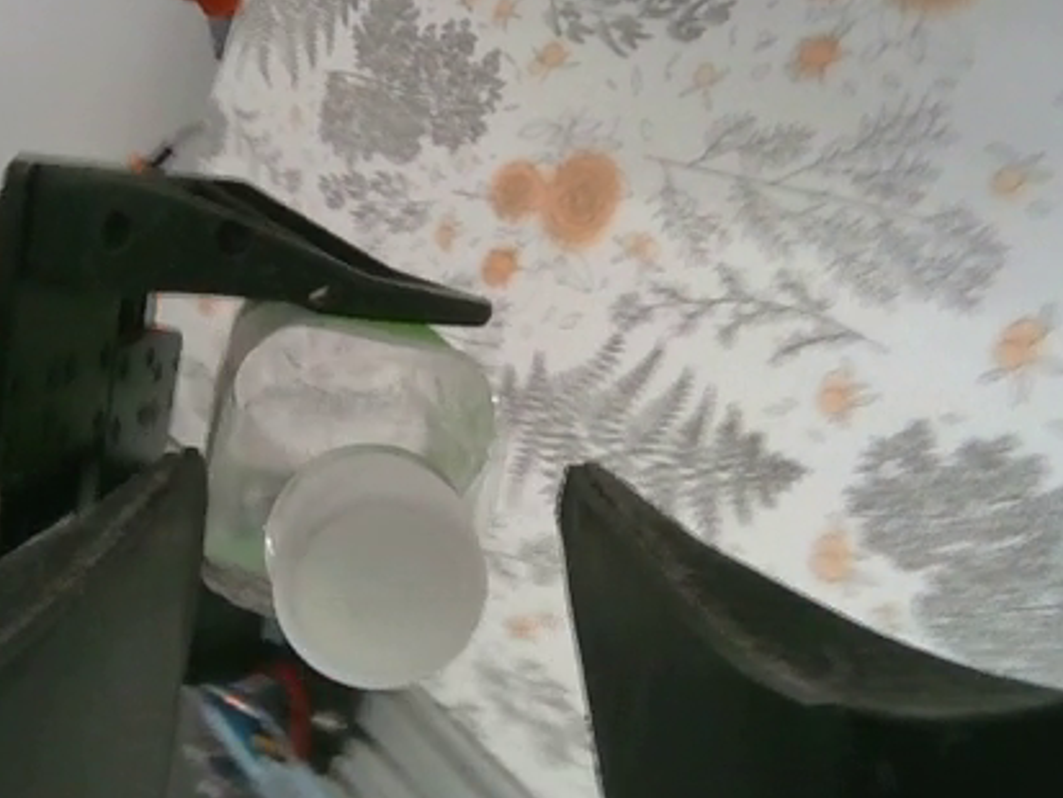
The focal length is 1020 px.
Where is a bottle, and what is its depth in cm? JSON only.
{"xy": [351, 426], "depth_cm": 18.0}
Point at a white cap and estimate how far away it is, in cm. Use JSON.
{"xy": [374, 549], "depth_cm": 14.5}
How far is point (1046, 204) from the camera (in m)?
0.325
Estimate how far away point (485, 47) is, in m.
0.532
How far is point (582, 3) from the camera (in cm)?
48.4
